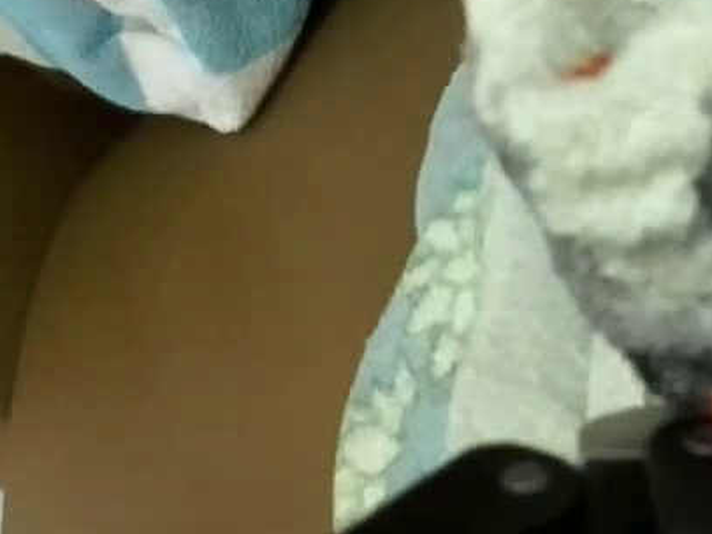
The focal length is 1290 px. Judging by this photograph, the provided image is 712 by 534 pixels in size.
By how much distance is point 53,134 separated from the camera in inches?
39.68

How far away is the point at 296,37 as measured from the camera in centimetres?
67.6

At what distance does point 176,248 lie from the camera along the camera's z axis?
758mm

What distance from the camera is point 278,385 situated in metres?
0.626

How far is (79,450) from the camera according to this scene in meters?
0.797

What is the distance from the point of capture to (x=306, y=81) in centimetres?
68.6

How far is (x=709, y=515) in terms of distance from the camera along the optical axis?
0.110 metres

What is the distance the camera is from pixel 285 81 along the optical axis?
2.314 feet

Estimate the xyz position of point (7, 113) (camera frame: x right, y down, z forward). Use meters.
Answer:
(-0.252, -0.113, 0.993)

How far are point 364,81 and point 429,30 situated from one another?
5.2cm

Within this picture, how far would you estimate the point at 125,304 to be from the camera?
797 millimetres

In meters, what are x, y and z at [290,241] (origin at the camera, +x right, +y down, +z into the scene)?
(-0.031, -0.013, 0.650)

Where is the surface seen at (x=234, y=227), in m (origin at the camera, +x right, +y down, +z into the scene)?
(-0.063, -0.021, 0.706)
